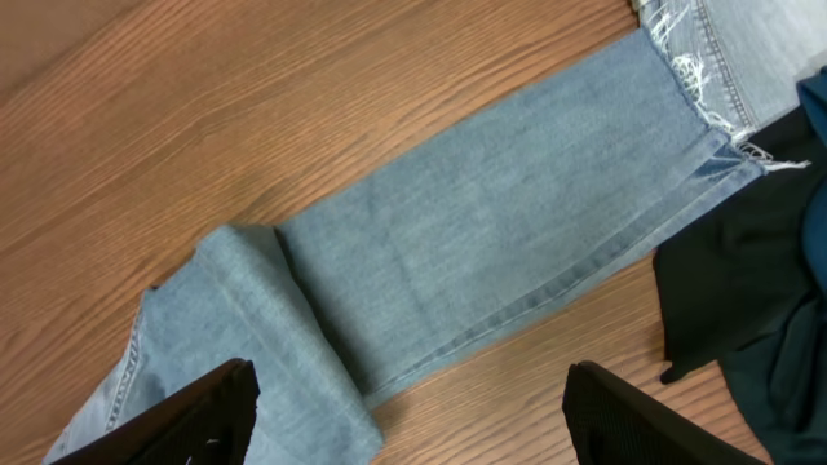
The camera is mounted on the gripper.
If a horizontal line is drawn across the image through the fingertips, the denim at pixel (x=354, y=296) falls above it.
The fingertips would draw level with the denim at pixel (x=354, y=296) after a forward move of 0.266 m.
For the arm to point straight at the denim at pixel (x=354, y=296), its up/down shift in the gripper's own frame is 0.152 m down.
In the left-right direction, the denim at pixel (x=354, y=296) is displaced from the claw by 0.054 m to the left.
